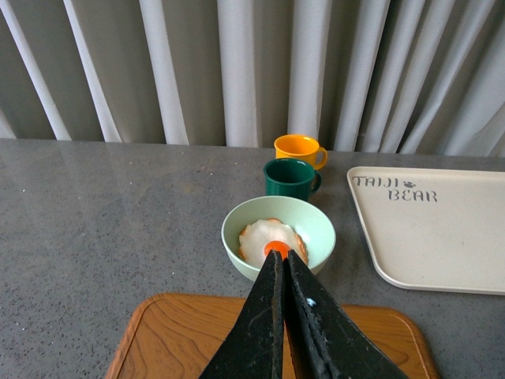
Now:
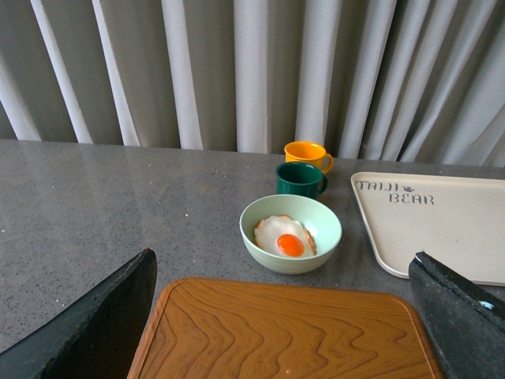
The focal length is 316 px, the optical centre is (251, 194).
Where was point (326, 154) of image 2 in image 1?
[319, 148]
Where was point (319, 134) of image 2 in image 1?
[313, 126]
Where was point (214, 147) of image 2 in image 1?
[201, 141]
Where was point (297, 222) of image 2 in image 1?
[288, 226]
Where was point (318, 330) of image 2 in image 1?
hidden
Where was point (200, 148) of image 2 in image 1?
[186, 143]
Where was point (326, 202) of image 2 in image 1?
[320, 201]
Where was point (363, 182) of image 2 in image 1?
[360, 178]
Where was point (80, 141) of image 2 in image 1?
[57, 138]
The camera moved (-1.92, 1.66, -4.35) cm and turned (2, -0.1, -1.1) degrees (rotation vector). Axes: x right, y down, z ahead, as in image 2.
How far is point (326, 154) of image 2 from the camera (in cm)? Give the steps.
Match in image 1: (319, 148)
Lens distortion: small
With the camera's turn undone = (319, 148) rotated by (-2, 0.1, 1.1) degrees = (320, 161)
Shift in y = 161 - 154 = 7 px, too small to triangulate
Depth by eye ~ 57.9 cm
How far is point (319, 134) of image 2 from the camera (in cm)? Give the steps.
Match in image 1: (313, 126)
Lens distortion: small
With the camera's turn undone = (313, 126) rotated by (-2, 0.1, 1.1) degrees = (314, 139)
Shift in x = 314 - 319 = -5 px, too small to triangulate
Depth by eye ~ 65.2 cm
